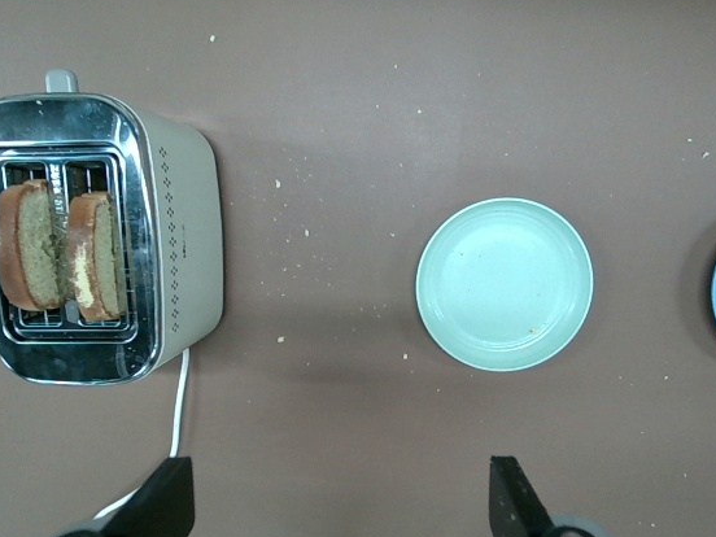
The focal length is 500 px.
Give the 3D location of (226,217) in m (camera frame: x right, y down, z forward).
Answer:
(-0.154, -0.060, 0.597)

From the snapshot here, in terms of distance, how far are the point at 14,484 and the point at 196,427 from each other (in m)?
0.262

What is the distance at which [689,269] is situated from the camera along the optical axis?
56.3cm

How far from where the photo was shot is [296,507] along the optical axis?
638mm

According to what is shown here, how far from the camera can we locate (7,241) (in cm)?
38.2

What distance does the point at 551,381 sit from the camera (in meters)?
0.592

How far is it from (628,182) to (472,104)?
0.648ft

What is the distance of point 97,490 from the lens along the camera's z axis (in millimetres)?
656

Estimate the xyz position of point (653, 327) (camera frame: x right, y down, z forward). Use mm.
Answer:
(348, 69, 575)

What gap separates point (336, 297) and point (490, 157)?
0.240 m

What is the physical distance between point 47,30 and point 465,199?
0.514m

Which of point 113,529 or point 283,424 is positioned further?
point 283,424

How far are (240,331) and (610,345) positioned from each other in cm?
44.2

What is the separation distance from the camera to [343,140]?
0.576 metres

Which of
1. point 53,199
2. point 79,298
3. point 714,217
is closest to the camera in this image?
point 79,298

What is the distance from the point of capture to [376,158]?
57.6cm

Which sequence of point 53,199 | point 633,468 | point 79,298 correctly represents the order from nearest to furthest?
point 79,298
point 53,199
point 633,468

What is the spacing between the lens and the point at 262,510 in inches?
25.26

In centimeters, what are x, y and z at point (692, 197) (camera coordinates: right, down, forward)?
(37.9, -8.0, 55.4)

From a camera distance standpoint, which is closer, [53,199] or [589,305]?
[53,199]

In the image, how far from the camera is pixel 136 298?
43.0 cm

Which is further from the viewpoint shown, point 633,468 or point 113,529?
point 633,468

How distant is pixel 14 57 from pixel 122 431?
463 millimetres
